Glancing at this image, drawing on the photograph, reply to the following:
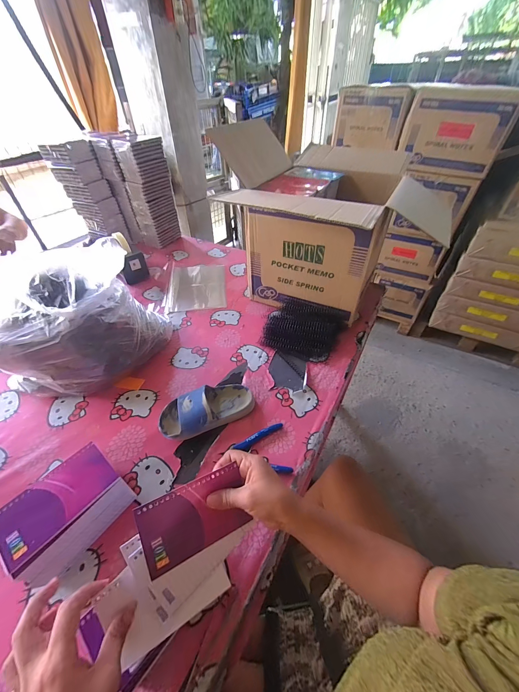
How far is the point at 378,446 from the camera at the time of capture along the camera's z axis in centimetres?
137.1

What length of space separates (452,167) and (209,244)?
1251 mm

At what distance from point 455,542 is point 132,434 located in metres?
1.330

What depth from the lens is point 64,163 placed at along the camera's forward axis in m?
0.870

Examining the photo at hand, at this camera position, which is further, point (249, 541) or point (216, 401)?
point (216, 401)

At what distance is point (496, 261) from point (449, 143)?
642 mm

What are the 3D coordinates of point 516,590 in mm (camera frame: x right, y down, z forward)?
(178, 169, 185)

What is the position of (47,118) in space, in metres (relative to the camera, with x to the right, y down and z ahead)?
(-1.144, -1.230, 1.451)

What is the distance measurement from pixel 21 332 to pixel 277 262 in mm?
531

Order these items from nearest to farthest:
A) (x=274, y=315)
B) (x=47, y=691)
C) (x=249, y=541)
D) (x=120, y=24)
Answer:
(x=47, y=691) → (x=249, y=541) → (x=274, y=315) → (x=120, y=24)

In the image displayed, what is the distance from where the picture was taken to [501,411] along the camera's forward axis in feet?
4.873

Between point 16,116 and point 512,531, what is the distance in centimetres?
297.1

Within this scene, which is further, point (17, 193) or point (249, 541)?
point (17, 193)

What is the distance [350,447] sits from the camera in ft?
4.441

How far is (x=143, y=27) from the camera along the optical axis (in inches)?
53.83

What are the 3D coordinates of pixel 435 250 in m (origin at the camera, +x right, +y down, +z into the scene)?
(1.022, -0.556, 1.557)

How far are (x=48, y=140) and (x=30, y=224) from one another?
466mm

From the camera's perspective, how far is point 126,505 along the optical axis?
0.410 m

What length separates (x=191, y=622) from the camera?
32.0 centimetres

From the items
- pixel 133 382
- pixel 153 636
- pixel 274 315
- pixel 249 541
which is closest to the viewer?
pixel 153 636

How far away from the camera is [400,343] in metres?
1.886

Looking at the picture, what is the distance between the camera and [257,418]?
515 mm

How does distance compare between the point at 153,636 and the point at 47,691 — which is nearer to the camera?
the point at 47,691
